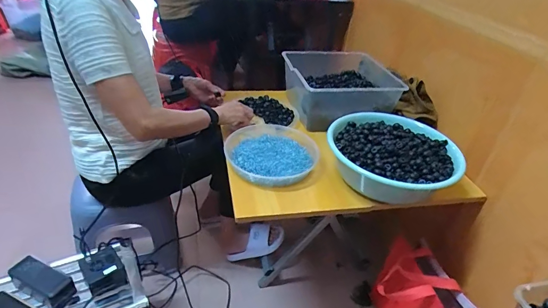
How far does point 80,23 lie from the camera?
52.3cm

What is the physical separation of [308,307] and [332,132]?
1.889ft

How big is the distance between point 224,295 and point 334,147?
0.58 meters

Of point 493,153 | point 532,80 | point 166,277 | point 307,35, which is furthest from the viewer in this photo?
point 307,35

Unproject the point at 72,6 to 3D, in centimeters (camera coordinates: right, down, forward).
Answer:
(-29.4, -21.6, 50.9)

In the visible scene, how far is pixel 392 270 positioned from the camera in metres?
0.87

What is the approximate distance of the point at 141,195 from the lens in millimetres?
859

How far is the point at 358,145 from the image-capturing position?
0.73 metres

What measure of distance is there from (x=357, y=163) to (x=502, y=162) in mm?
308

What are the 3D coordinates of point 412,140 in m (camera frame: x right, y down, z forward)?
(0.298, -0.029, 0.752)

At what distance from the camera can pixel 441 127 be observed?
866 mm

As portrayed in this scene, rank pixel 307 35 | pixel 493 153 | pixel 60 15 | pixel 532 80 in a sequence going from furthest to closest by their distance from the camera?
pixel 307 35
pixel 493 153
pixel 532 80
pixel 60 15

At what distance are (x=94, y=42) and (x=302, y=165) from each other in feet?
1.52

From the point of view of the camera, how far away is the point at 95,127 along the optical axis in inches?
28.07

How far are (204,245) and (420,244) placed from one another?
0.62m

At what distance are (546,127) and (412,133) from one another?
242 mm

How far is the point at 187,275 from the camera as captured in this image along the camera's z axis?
103.3 cm

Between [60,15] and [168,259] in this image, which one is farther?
[168,259]

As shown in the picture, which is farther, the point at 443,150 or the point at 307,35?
the point at 307,35

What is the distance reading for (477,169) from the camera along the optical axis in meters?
0.79

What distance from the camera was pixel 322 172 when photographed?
0.81m

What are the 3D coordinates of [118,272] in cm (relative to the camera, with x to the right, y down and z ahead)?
(-30.9, 23.7, 69.5)

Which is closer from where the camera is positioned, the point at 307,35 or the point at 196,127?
the point at 196,127
